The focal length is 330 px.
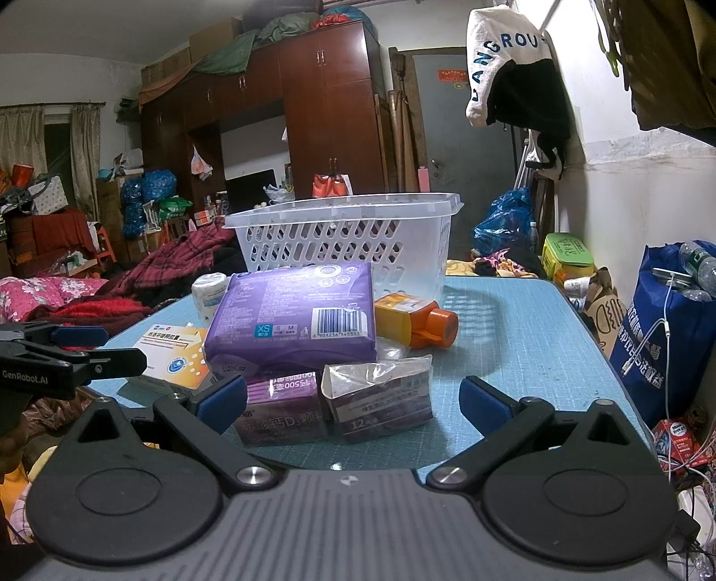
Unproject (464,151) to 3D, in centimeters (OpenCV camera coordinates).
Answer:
(87.3, -118.7, 242.1)

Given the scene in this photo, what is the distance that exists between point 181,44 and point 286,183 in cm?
242.5

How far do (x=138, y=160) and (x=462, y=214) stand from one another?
11.275 feet

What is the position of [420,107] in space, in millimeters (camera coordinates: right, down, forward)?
(525, -1547, 2371)

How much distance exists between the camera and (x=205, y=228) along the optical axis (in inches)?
60.87

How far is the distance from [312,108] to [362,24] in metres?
0.844

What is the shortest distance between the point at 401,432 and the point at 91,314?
3.516 ft

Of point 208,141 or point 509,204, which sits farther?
point 208,141

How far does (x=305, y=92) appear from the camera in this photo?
90.44 inches

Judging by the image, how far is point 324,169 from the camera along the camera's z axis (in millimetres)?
2501

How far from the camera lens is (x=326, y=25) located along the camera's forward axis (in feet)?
6.639

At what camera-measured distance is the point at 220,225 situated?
1.519 m

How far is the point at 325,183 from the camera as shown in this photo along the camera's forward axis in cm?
249.4

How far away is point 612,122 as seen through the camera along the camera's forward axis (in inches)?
26.82

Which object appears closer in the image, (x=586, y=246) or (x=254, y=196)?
(x=586, y=246)

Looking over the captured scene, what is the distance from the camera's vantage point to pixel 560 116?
101.2cm

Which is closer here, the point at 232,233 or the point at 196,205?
the point at 232,233
